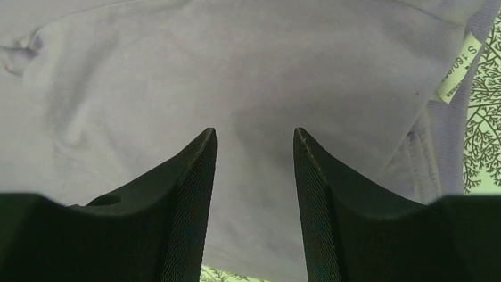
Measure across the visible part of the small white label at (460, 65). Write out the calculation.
True size ~ 2.8 cm
Endpoints: (442, 99), (475, 38)
Apparent size = sqrt((475 - 442)**2 + (99 - 38)**2) = 69 px
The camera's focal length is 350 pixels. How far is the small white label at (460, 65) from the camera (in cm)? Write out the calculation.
Depth = focal length * true size / apparent size = 350 * 2.8 / 69 = 14.2 cm
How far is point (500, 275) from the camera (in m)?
0.029
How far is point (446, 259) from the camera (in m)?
0.035
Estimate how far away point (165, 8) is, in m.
0.174
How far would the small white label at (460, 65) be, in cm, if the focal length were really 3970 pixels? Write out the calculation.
Depth = focal length * true size / apparent size = 3970 * 2.8 / 69 = 161.1 cm
